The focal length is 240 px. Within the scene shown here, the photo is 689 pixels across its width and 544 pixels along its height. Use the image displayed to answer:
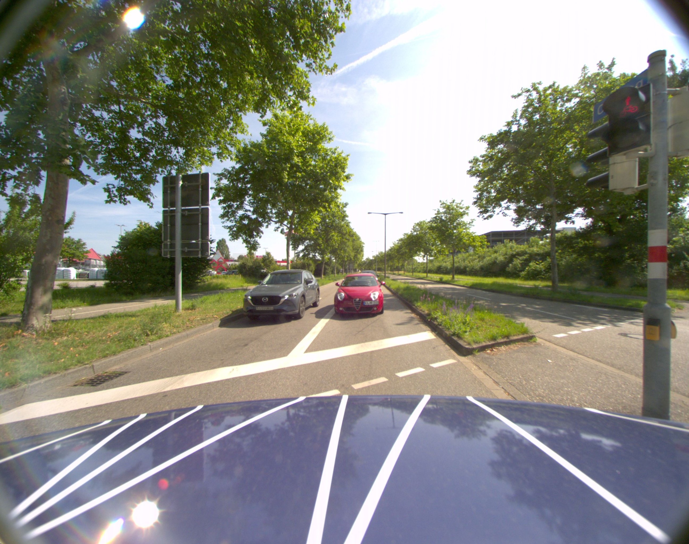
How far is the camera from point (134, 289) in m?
14.4

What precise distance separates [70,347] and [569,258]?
38576 millimetres

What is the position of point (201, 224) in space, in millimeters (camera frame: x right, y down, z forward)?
(-5004, -1746, 8398)

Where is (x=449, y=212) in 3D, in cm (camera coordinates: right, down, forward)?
(1403, -845, 3285)

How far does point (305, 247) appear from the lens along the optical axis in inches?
1342

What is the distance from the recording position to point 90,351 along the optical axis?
474 cm

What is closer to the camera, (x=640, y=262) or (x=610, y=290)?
(x=610, y=290)

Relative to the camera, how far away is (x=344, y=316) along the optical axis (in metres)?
7.91

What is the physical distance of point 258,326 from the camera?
300 inches

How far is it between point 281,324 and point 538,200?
21.0 metres

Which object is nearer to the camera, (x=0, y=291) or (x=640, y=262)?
(x=0, y=291)

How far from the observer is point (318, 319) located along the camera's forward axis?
854cm

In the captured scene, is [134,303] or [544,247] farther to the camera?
[544,247]

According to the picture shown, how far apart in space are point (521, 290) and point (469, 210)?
1587 cm

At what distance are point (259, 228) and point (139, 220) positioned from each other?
1287cm

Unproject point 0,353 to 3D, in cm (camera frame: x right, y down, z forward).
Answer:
(-588, 133, 411)

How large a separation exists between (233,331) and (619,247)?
31618mm

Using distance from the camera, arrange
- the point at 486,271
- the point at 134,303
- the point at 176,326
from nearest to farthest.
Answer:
the point at 176,326
the point at 134,303
the point at 486,271

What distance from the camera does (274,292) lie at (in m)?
7.73

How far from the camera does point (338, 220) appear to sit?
3228 cm

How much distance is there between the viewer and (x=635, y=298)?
14377mm

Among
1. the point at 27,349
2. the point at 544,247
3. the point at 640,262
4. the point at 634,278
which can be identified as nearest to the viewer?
the point at 27,349

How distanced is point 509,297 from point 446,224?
691 inches
